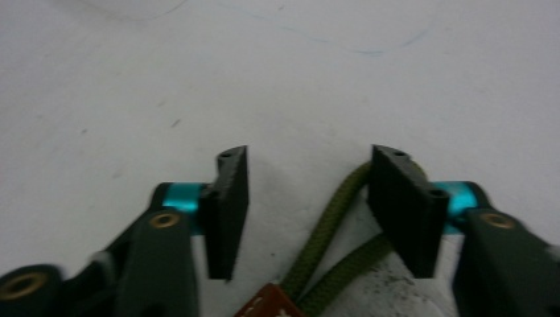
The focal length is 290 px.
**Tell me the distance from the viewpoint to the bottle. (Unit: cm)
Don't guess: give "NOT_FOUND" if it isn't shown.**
NOT_FOUND

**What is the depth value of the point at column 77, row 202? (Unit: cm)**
11.2

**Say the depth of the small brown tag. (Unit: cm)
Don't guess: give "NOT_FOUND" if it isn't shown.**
8.0

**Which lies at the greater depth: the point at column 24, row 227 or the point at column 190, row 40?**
point at column 190, row 40

